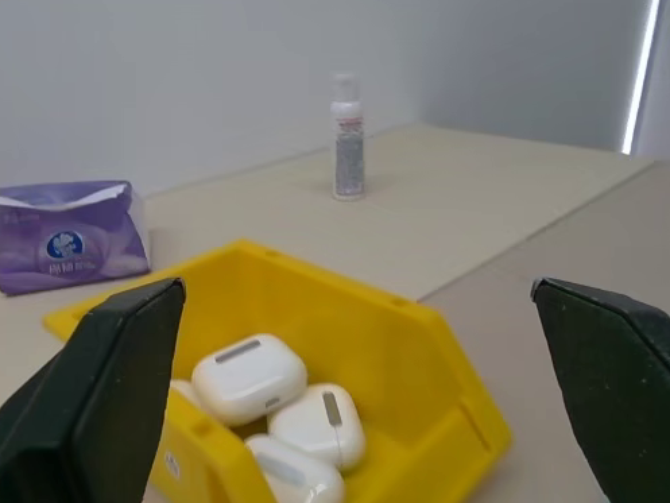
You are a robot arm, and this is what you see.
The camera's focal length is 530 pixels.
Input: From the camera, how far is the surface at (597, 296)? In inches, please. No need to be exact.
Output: 3 inches.
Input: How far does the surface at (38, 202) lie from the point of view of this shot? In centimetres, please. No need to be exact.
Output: 43 centimetres.
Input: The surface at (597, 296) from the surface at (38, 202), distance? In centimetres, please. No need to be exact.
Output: 45 centimetres.
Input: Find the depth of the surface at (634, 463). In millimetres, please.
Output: 73 millimetres.
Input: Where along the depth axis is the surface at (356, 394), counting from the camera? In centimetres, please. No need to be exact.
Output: 26 centimetres.
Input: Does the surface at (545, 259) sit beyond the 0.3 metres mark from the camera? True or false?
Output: True.
